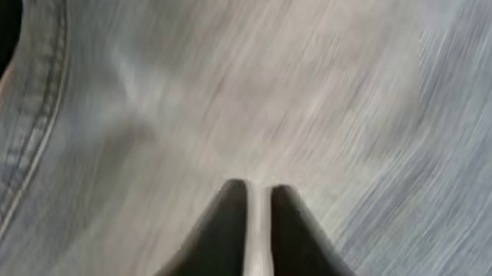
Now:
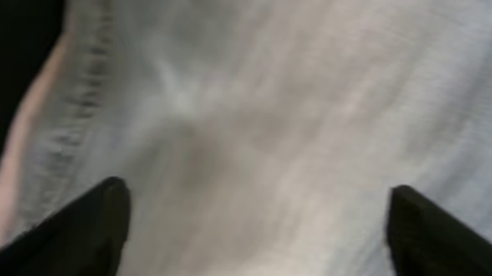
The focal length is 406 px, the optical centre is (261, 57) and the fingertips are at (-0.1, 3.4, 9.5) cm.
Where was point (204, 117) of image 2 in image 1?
[166, 124]
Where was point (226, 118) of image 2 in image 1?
[186, 124]
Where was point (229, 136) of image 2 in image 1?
[190, 142]
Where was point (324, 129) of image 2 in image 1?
[285, 132]
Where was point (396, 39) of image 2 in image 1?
[355, 42]
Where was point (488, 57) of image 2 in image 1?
[445, 59]
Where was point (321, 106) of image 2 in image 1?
[282, 109]
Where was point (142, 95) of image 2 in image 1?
[100, 104]
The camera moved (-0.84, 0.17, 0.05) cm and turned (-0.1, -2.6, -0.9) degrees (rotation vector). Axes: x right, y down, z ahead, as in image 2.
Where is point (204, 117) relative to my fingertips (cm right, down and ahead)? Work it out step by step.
Match in image 1: (166, 124)
Lens distortion: small
Corrected for the turn = (166, 124) rotated by (0.1, 2.6, 0.9) degrees = (184, 121)
Disparity in x = 184 − 204 = -20 px
Pixels from centre = 184 − 261 = -77 px
Depth = (focal length × move right − pixels from centre × move ahead) / disparity = (406 × (-0.84) − (-77) × 0.05) / (-20) = (-341.04 − (-3.85)) / (-20) = -337.19 / (-20) = 16.9 cm
Right of the camera = (x − centre x) × depth / focal length = (204 − 261) × 16.9 / 406 = -2.4 cm
Down from the camera = (y − centre y) × depth / focal length = (117 − 57) × 16.9 / 406 = 2.5 cm
From the fingertips = (right, down, depth) − fingertips = (-2.4, 2.5, 16.9) − (-0.1, 3.4, 9.5) = (-2.3, -0.9, 7.4) cm
Would closing now pinch that exact spot? no
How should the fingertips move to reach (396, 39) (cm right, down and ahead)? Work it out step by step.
Match in image 1: (355, 42)
Lens distortion: small
Corrected for the turn = (355, 42) rotated by (0.1, 2.6, 0.9) degrees = (375, 43)
Disparity in x = 375 − 396 = -21 px
Pixels from centre = 375 − 261 = 114 px
Depth = (focal length × move right − pixels from centre × move ahead) / disparity = (406 × (-0.84) − 114 × 0.05) / (-21) = (-341.04 − 5.7) / (-21) = -346.74 / (-21) = 16.5 cm
Right of the camera = (x − centre x) × depth / focal length = (396 − 261) × 16.5 / 406 = 5.5 cm
Down from the camera = (y − centre y) × depth / focal length = (39 − 57) × 16.5 / 406 = -0.7 cm
From the fingertips = (right, down, depth) − fingertips = (5.5, -0.7, 16.5) − (-0.1, 3.4, 9.5) = (5.6, -4.1, 7.0) cm
Would closing now pinch that exact spot? no
